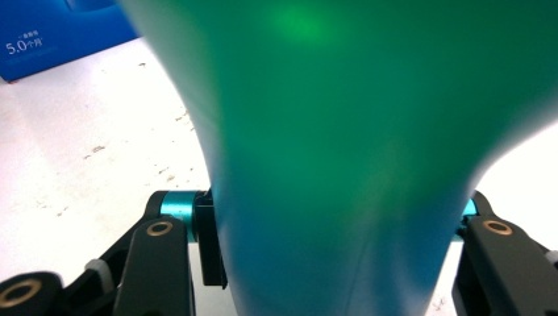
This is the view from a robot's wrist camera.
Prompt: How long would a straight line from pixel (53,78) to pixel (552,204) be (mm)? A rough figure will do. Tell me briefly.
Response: Best guess: 452 millimetres.

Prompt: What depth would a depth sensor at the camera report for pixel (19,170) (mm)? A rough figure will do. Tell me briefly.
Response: About 210 millimetres.

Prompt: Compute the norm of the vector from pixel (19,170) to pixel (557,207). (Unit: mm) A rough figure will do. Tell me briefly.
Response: My estimate is 363 millimetres.

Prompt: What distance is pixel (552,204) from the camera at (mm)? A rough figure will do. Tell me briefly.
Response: 173 millimetres from the camera.

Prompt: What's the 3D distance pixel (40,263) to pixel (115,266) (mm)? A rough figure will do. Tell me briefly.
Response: About 128 millimetres apart.

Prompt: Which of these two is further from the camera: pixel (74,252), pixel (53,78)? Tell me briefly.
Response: Pixel (53,78) is further away.

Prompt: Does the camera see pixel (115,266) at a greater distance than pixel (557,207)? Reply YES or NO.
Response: NO

